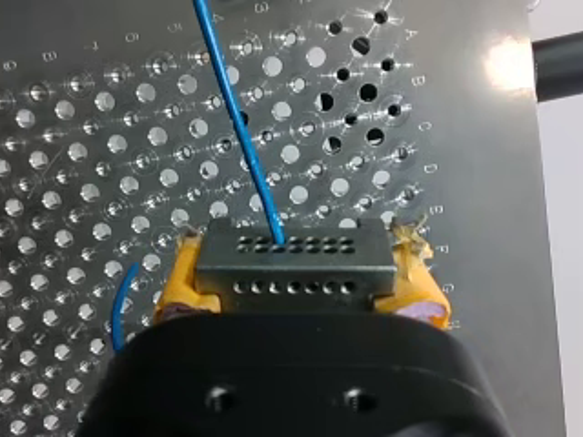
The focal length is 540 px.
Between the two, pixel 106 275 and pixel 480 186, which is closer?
pixel 480 186

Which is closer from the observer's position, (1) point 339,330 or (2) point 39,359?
(1) point 339,330

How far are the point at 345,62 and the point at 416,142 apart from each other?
0.162 feet

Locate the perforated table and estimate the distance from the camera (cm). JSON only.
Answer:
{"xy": [19, 182], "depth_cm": 27.1}

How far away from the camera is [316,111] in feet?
0.835

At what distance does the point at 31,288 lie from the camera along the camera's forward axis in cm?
28.5

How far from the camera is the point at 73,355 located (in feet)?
0.962

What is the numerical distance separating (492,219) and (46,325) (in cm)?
23.5

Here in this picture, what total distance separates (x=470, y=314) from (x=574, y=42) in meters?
0.143

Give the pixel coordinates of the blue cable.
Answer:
[235,117]

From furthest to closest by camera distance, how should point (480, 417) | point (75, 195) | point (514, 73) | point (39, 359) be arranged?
point (39, 359) > point (75, 195) > point (514, 73) > point (480, 417)

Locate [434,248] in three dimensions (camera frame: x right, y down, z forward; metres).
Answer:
(0.070, 0.015, 0.267)

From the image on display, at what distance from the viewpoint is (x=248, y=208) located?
26.8 cm

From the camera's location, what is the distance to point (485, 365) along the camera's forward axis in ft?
0.919

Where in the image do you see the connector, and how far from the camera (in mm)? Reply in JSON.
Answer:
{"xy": [292, 290], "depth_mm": 121}

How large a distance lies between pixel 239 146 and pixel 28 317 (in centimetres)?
14.6

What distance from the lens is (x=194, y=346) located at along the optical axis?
85 millimetres

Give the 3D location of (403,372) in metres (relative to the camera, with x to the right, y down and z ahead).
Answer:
(0.016, 0.023, 0.080)

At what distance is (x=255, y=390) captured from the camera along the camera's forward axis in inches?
3.04

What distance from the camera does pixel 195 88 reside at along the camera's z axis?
255mm
